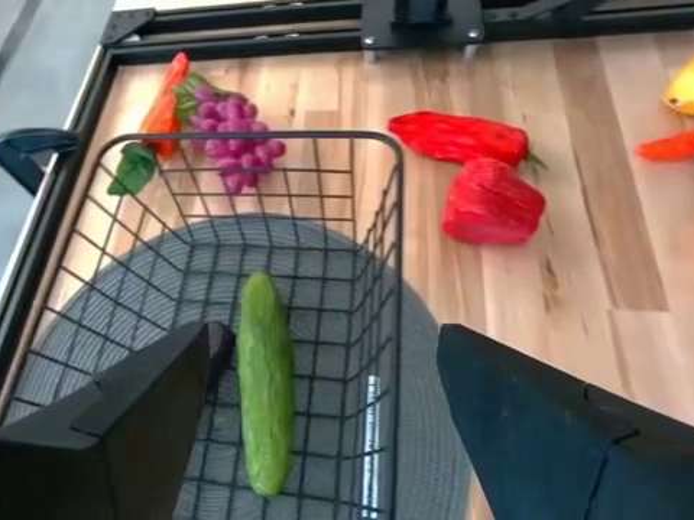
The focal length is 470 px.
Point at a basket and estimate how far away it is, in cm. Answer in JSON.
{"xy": [174, 224], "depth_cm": 45.2}
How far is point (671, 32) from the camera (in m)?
0.46
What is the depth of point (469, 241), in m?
0.39
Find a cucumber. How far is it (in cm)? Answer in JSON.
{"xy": [263, 337], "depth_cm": 34.5}
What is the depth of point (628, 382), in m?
0.33
